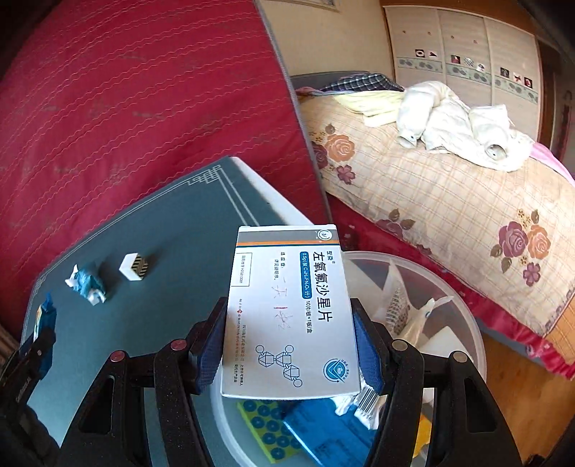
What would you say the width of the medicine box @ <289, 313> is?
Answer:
6.2 centimeters
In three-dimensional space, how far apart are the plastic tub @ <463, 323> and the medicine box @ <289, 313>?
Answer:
16.2 centimeters
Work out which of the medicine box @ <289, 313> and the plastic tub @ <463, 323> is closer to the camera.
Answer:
the medicine box
